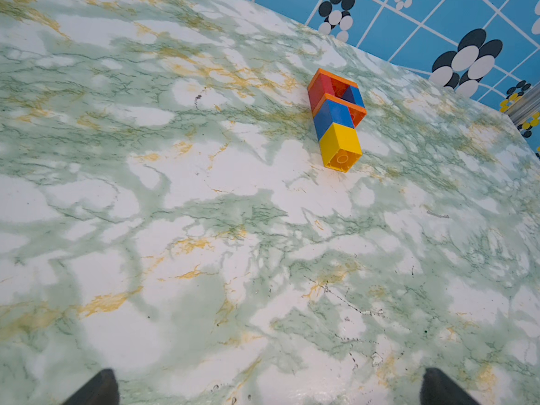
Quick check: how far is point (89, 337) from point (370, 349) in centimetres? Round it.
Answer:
21cm.
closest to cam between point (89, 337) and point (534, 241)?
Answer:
Point (89, 337).
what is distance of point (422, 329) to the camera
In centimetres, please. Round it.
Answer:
30cm.
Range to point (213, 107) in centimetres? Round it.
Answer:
34cm.
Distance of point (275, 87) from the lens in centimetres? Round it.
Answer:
41cm.
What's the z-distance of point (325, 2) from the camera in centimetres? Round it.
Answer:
57cm.
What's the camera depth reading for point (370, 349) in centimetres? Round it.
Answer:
26cm.
